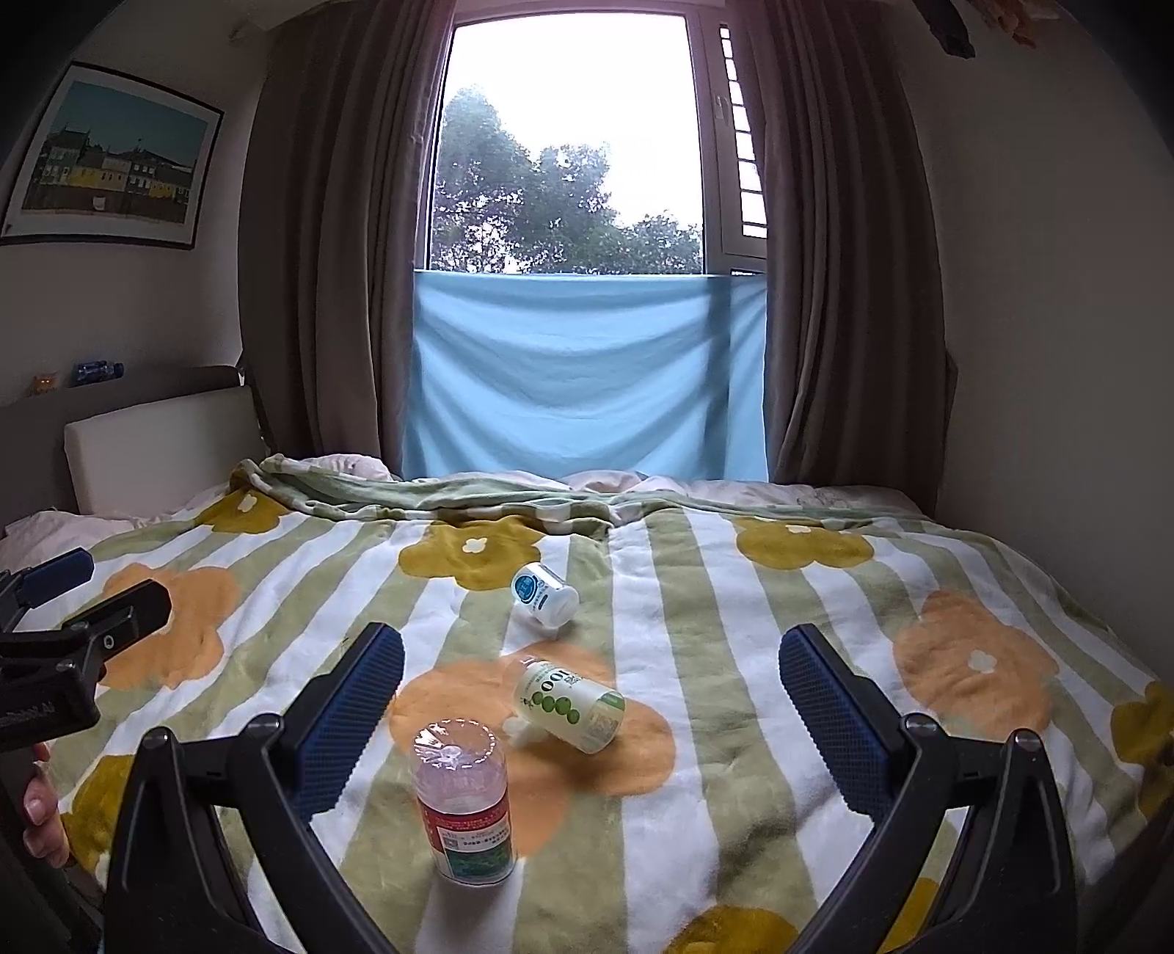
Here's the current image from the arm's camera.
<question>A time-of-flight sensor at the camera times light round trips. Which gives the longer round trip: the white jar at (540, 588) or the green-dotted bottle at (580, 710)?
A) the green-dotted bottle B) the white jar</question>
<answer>B</answer>
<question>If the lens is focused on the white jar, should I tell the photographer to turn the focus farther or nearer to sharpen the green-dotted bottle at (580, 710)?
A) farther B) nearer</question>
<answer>B</answer>
